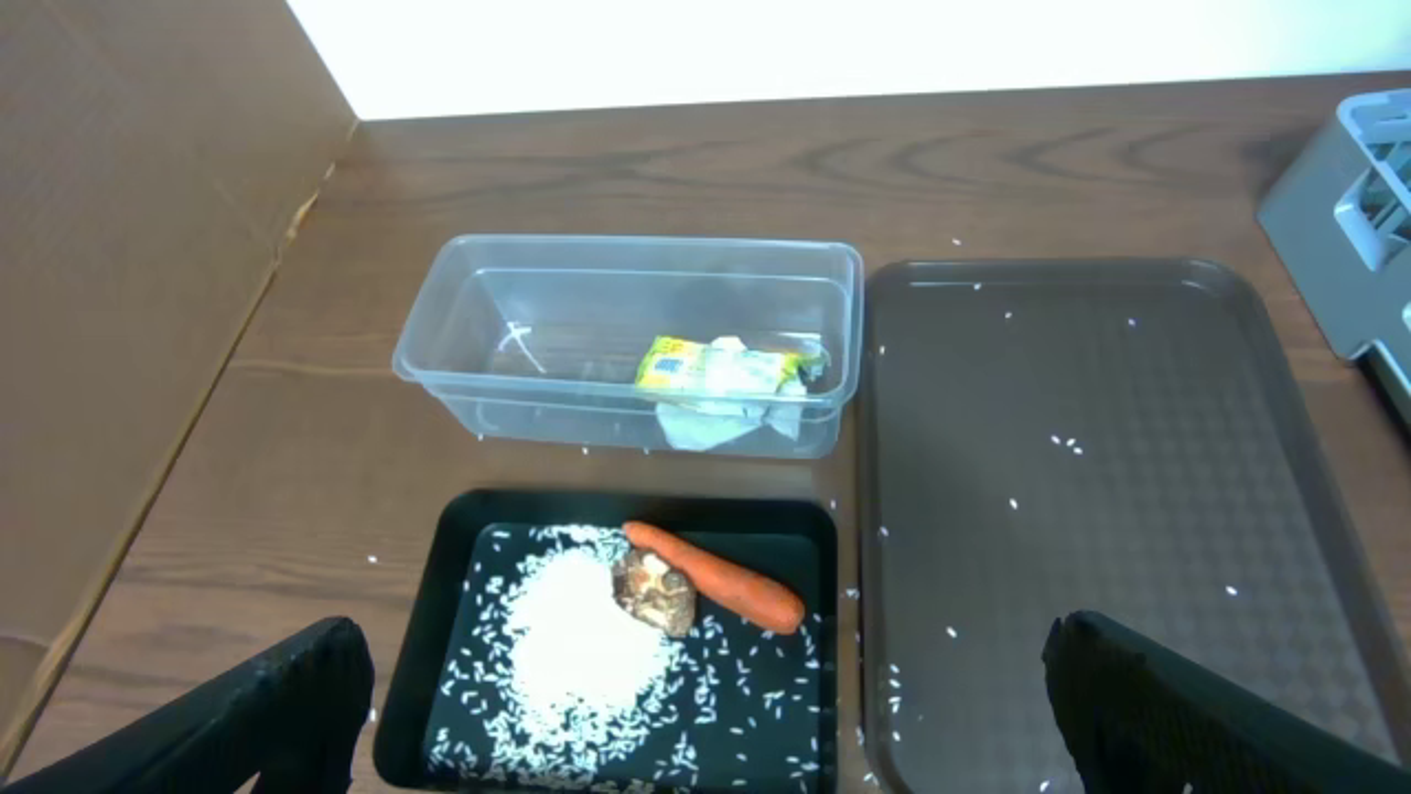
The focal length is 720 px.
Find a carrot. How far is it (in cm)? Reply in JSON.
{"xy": [728, 583], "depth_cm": 45.7}
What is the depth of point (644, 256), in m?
0.540
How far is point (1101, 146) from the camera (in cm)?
65.6
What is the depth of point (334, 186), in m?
0.770
